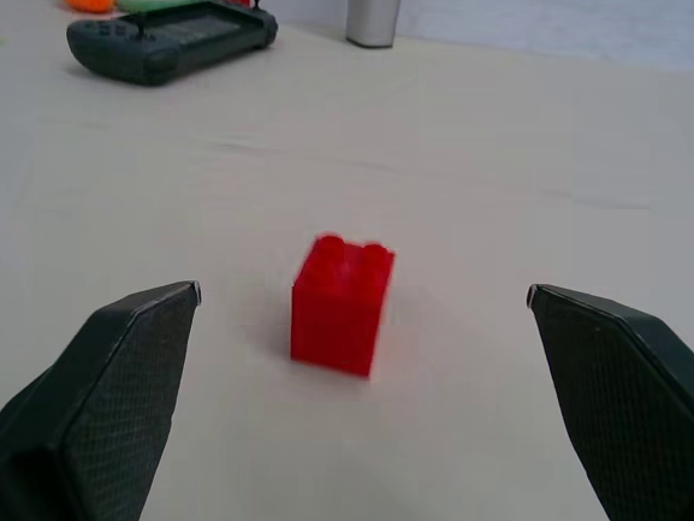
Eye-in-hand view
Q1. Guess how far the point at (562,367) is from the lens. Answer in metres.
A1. 0.088 metres.

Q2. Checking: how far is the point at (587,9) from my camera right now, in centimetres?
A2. 67.2 centimetres.

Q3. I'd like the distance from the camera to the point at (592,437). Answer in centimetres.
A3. 7.7 centimetres.

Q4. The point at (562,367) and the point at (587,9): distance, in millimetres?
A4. 753 millimetres.

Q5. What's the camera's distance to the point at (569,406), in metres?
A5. 0.085 metres.

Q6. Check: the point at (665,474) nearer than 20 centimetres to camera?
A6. Yes.

